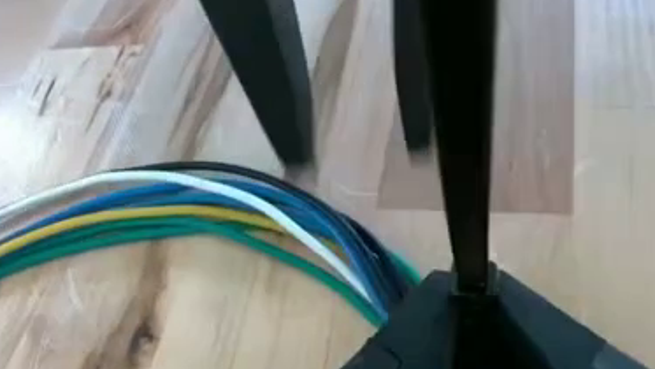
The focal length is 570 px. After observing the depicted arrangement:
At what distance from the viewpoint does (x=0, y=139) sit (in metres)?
0.19

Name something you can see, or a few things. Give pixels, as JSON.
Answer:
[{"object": "cables", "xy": [146, 217]}]

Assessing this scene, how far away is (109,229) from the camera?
15.8cm

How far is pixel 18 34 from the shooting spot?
0.22 m

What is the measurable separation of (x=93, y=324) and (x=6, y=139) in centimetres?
7.7

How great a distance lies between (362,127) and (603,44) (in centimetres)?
6.5

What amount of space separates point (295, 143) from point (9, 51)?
0.15 m

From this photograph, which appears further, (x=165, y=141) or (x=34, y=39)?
(x=34, y=39)

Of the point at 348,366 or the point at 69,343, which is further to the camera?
the point at 69,343

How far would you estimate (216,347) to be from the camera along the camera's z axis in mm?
135

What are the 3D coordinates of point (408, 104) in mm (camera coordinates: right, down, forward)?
(17, -17, 119)

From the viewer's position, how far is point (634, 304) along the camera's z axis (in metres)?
0.10

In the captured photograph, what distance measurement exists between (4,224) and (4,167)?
2.3 cm

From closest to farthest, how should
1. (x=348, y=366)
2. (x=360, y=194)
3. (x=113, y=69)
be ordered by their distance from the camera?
(x=348, y=366) < (x=360, y=194) < (x=113, y=69)

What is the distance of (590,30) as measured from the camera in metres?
0.14

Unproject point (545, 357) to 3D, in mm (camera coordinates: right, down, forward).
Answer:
(26, 21, 65)

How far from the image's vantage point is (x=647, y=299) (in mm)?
105

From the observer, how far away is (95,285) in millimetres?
156
